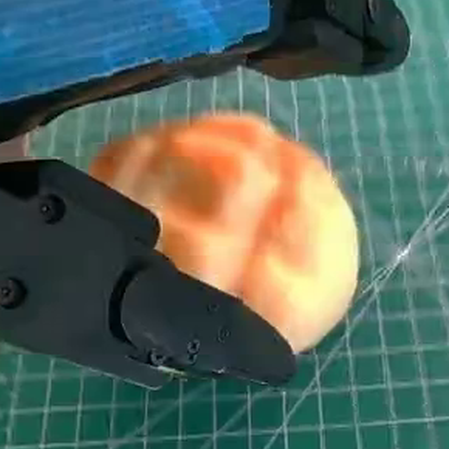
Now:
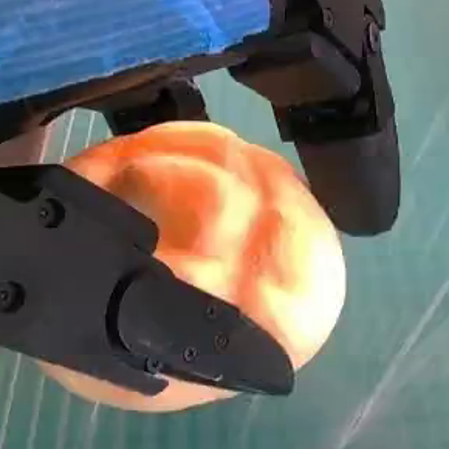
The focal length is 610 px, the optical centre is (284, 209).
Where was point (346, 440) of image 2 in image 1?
[392, 266]
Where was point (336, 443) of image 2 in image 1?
[382, 269]
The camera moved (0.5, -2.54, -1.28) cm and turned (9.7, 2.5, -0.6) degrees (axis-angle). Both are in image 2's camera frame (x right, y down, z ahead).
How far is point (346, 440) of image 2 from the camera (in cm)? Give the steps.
Same point in image 1: (392, 266)
Lens distortion: small
With the camera's turn undone = (392, 266) rotated by (-9.7, -2.5, 0.6) degrees = (366, 373)
Shift in y = 373 − 440 = -67 px
Pixels from centre = 373 − 209 = 164 px
Depth = (focal length × move down − pixels from centre × move ahead) ÷ shift = (610 × (-2.54) − 164 × (-1.28)) ÷ (-67) = (-1549.4 − (-209.92)) ÷ (-67) = -1339.48 ÷ (-67) = 20.0 cm
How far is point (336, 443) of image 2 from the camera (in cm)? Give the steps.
Same point in image 1: (382, 269)
Lens distortion: small
With the camera's turn undone = (382, 269) rotated by (-9.7, -2.5, 0.6) degrees = (356, 376)
Shift in y = 376 − 443 = -67 px
Pixels from centre = 376 − 209 = 167 px
Depth = (focal length × move down − pixels from centre × move ahead) ÷ shift = (610 × (-2.54) − 167 × (-1.28)) ÷ (-67) = (-1549.4 − (-213.76)) ÷ (-67) = -1335.64 ÷ (-67) = 19.9 cm
